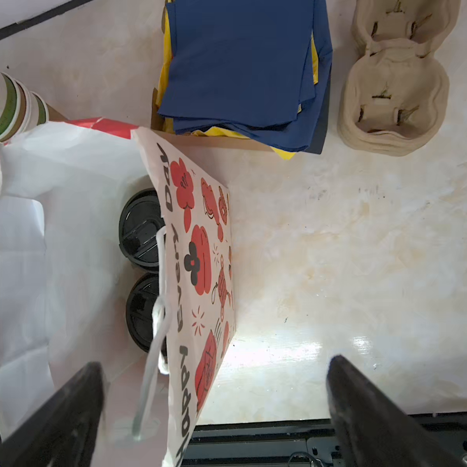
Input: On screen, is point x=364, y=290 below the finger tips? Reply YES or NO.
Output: NO
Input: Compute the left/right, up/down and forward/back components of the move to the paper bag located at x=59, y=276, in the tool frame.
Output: 13.9 centimeters left, 6.1 centimeters down, 13.1 centimeters forward
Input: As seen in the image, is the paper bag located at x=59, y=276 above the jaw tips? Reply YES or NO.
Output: YES
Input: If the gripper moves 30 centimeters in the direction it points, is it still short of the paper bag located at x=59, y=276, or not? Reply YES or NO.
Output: NO
